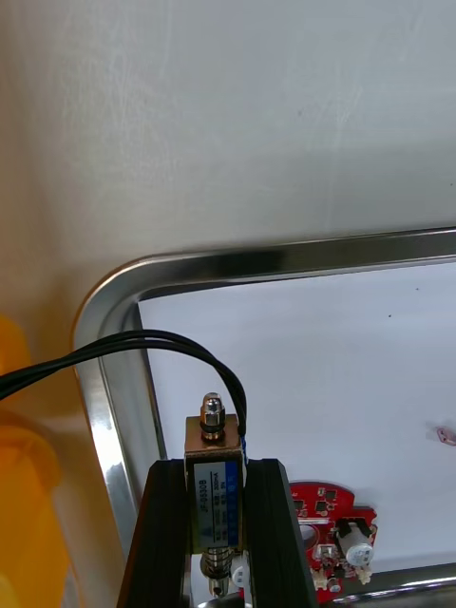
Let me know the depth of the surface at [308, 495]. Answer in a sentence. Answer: I'd estimate 20.8 centimeters.
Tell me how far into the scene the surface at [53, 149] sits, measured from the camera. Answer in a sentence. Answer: I'd estimate 14.2 centimeters.
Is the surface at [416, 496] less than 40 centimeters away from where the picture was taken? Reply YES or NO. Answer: YES
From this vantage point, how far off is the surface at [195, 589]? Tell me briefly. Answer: About 22.7 centimeters.
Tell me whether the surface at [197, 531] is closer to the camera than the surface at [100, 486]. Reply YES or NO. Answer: YES
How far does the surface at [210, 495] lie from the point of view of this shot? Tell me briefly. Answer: Somewhere near 9.0 centimeters.
